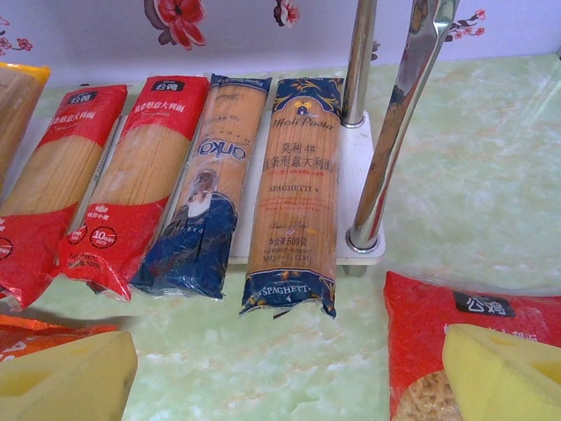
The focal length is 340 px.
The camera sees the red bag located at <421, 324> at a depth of 29.4 cm.
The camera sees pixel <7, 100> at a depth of 36.4 cm.
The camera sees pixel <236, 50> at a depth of 53.8 cm.
